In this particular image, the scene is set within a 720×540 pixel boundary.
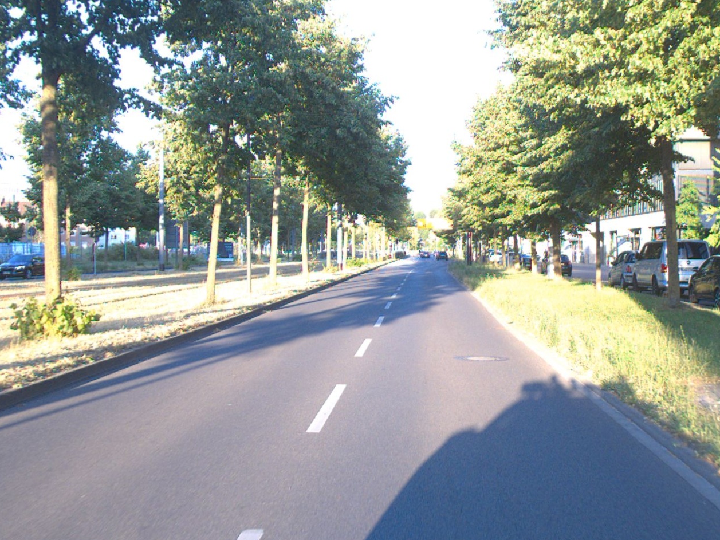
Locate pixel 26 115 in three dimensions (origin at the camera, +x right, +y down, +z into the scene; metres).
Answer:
(-15.68, -6.95, 44.89)

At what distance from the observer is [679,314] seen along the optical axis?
811 inches

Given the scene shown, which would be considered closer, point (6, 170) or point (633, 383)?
point (633, 383)

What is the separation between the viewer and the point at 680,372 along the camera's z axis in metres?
10.5

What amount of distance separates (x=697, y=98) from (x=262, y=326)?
1001 centimetres

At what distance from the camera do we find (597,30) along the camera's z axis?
13.6 meters

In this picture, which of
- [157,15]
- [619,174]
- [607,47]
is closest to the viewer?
[607,47]

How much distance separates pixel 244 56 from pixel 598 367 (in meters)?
15.1

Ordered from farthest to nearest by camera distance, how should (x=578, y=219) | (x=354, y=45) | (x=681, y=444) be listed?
(x=578, y=219), (x=354, y=45), (x=681, y=444)

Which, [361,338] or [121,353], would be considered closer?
[121,353]

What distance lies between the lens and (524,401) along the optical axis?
979 cm

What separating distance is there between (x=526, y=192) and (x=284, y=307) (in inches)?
497

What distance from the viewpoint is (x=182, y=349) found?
15.0 m

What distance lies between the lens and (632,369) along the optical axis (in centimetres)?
1099

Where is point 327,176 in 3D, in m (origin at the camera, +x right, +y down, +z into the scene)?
(-1.57, -4.42, 45.81)

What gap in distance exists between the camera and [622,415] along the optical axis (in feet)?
28.8

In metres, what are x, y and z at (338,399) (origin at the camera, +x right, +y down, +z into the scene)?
(-0.23, 1.31, 9.87)

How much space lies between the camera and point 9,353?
12.4 m

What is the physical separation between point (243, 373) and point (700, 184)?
65.0 m

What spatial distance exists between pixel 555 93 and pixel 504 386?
554 inches

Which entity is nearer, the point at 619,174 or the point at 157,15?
the point at 157,15

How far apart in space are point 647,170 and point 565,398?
15.8 meters

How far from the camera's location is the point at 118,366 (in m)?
12.5
